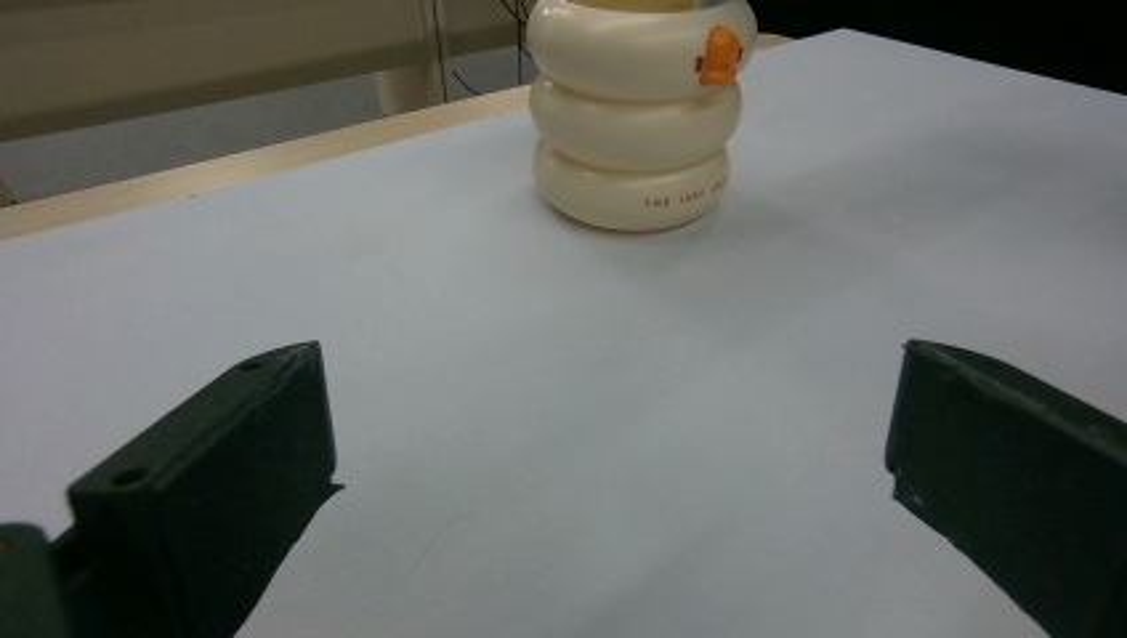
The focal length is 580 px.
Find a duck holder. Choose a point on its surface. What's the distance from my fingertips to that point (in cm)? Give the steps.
Where the fingertips would meet: pixel (612, 357), depth ~ 11.4 cm
Duck holder: pixel (636, 99), depth ~ 24.4 cm
Ahead = object depth - fingertip depth = 24.4 - 11.4 = 13.0 cm
Right of the fingertips ~ 2.1 cm
Down from the fingertips ~ -10.1 cm
Straight-line distance = sqrt(ahead**2 + right**2 + down**2) = sqrt(13.0**2 + 2.1**2 + (-10.1)**2) = 16.6 cm
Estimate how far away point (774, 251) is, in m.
0.280
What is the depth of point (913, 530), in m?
0.170
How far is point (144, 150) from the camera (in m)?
1.785
